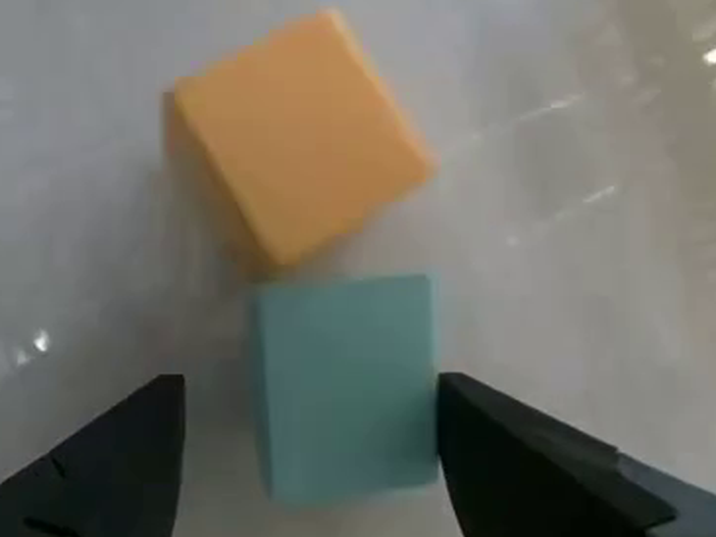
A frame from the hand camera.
In the end effector's own frame, reaching the matte teal cube seen at 342,383 takes a move of 2 millimeters right, 8 millimeters up and 6 millimeters back.
The left/right gap between the gripper fingers and the orange cube seen at 299,136 measures 6 millimeters left.
